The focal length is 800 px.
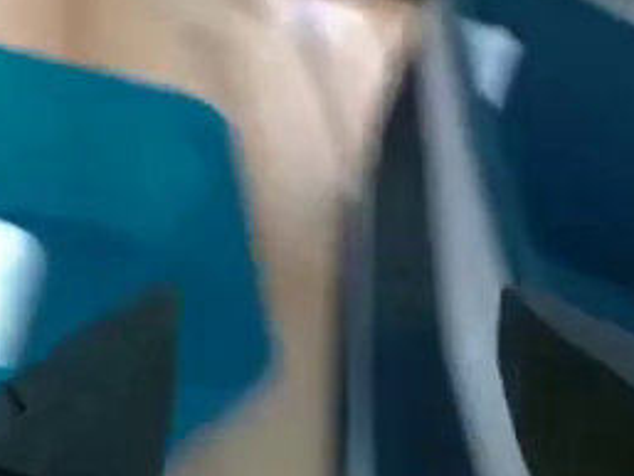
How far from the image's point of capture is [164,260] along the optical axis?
1.017 ft

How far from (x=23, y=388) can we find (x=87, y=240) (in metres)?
0.249

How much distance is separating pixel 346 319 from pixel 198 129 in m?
0.112

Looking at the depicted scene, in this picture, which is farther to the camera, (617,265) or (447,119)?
(617,265)

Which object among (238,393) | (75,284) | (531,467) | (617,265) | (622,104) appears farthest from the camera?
(617,265)

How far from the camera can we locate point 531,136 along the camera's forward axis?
0.423 meters

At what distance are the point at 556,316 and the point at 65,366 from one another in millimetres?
55

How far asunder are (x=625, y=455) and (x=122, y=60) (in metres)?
0.369

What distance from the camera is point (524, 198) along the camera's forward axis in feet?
1.438

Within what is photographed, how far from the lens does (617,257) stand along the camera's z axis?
461 mm

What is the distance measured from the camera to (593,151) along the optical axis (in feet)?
1.400

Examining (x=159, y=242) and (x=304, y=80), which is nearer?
(x=159, y=242)

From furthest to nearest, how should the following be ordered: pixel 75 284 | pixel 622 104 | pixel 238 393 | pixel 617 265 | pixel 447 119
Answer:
pixel 617 265 > pixel 622 104 > pixel 75 284 > pixel 447 119 > pixel 238 393

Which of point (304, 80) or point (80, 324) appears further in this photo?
point (304, 80)

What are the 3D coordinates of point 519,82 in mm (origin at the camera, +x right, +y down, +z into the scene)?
(102, -79, 404)

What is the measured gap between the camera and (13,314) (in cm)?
25.7

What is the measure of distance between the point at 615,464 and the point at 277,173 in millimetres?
329

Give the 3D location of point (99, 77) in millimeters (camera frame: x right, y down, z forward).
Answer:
(-79, -58, 280)

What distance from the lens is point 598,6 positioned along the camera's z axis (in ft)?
1.252

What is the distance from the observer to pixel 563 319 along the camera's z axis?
0.309 ft

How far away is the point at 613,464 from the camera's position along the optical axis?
81mm

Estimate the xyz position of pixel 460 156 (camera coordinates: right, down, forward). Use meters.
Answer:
(0.042, -0.025, 0.239)

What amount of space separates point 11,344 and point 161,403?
192mm
